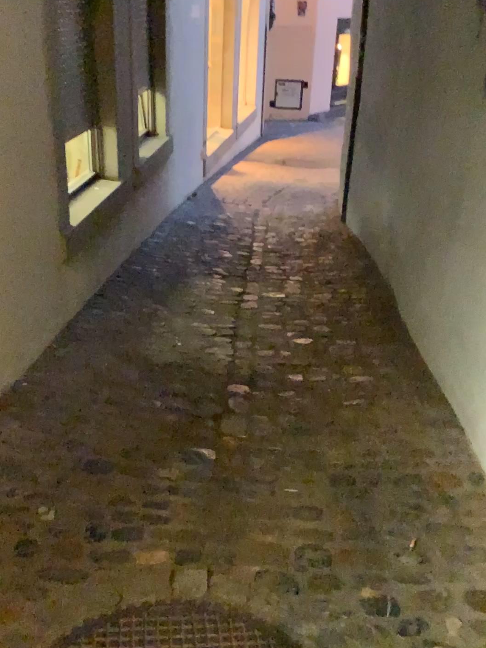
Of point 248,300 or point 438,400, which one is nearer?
point 438,400

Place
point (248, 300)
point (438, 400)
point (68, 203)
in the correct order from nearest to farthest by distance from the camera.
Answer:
1. point (438, 400)
2. point (68, 203)
3. point (248, 300)

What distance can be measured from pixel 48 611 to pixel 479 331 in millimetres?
1636

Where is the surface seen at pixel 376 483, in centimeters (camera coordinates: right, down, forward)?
(43, 51, 238)

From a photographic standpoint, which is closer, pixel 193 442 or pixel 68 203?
pixel 193 442

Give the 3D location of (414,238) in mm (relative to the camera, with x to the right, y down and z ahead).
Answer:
(839, -421, 3597)

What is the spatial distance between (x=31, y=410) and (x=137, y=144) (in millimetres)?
2456

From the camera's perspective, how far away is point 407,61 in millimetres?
4019

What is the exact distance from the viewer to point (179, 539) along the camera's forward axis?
6.89 ft

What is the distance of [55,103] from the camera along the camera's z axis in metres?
3.15

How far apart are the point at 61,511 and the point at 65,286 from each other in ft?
4.91

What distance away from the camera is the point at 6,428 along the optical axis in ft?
8.34

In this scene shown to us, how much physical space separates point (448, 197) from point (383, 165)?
157 centimetres

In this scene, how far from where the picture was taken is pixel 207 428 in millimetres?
2669

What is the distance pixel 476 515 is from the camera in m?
2.21

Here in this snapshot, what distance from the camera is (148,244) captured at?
4886 millimetres

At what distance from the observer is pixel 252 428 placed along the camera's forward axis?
2684mm

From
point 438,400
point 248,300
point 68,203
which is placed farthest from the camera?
point 248,300

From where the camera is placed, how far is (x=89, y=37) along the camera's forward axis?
3.71m

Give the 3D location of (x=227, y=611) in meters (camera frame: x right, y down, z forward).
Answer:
(-0.04, 0.72, 1.85)

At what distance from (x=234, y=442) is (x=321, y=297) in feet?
5.30

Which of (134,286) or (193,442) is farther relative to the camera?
(134,286)

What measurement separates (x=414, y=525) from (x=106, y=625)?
929mm
